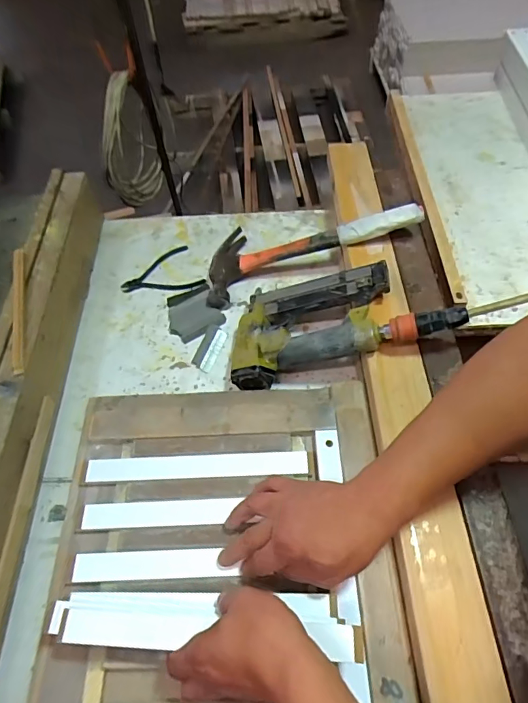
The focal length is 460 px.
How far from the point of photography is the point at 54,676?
1.292ft

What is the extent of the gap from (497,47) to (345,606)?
2184 millimetres

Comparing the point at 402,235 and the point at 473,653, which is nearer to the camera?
the point at 473,653

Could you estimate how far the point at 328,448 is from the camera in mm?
482

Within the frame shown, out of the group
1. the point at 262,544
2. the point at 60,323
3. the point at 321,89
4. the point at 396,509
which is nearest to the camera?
the point at 396,509

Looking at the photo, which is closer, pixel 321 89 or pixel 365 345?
pixel 365 345

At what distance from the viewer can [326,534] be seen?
35.7cm

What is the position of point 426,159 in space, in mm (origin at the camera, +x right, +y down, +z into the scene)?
(282, -334, 796)

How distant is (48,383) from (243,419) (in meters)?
0.229

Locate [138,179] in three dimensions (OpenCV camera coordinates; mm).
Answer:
(-283, -387, 1032)

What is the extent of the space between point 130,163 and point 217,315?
58.0 centimetres

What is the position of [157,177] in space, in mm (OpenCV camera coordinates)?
(-243, -398, 1044)

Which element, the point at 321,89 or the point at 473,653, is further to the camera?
the point at 321,89

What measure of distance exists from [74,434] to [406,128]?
74.1 cm

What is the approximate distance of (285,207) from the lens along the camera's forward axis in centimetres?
175.5

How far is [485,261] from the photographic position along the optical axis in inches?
26.29

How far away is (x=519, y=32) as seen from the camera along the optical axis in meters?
0.869

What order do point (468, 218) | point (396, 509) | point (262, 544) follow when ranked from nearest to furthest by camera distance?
point (396, 509)
point (262, 544)
point (468, 218)

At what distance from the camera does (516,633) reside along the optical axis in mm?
360

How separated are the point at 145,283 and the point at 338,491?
419 mm

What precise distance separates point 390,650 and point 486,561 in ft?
0.358

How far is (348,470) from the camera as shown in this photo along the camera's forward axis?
467mm

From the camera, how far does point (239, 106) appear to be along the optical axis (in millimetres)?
2066
